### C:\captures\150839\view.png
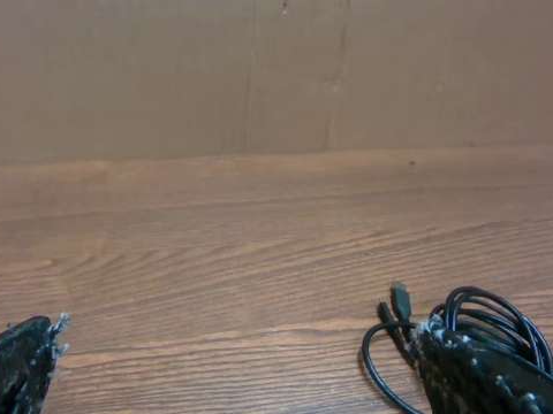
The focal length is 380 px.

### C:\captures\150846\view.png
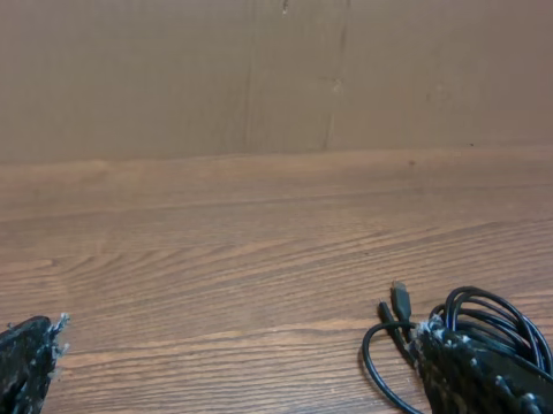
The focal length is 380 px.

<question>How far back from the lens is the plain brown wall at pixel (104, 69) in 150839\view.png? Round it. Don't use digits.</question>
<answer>fifty-one centimetres</answer>
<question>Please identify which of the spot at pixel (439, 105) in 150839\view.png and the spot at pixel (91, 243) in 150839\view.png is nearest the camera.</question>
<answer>the spot at pixel (91, 243) in 150839\view.png</answer>
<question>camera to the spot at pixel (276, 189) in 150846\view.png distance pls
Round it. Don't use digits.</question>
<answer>fifty-three centimetres</answer>
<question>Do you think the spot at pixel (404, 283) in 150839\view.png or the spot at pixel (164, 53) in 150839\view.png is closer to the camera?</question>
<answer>the spot at pixel (404, 283) in 150839\view.png</answer>
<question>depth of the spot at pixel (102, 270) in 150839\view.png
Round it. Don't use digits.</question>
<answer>thirty-five centimetres</answer>
